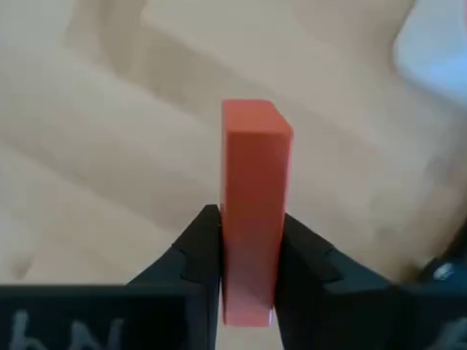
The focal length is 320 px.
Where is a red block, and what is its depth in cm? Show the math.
Position in the image: (257, 129)
Opposite edges: (222, 212), (284, 213)
Span in pixels = √((284 - 222)² + (213 - 212)²) = 62 px
Physical span ≈ 1.5 cm
Depth = focal length × physical span / span in pixels = 320 × 1.5 / 62 = 7.7 cm
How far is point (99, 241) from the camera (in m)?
0.265
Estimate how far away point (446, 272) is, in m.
0.254
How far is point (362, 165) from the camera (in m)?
0.260
